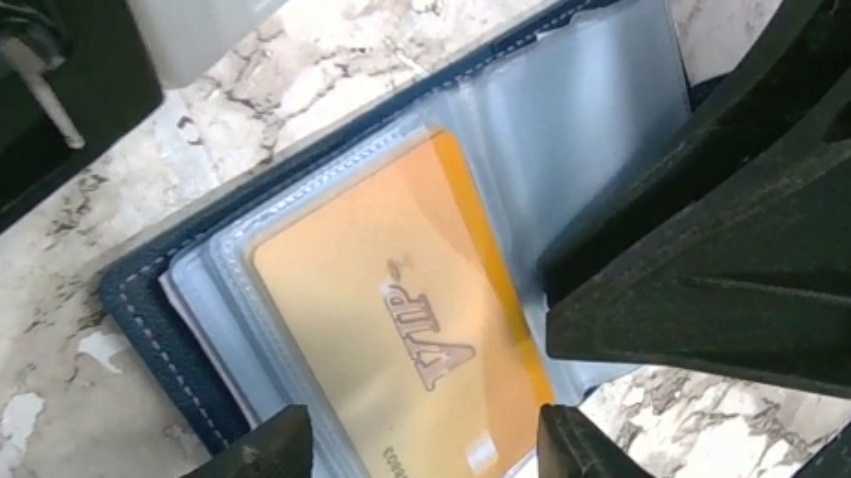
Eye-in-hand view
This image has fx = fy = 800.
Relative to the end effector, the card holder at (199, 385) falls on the left.
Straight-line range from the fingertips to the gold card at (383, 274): 40 mm.
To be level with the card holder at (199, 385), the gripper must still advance 12 mm.
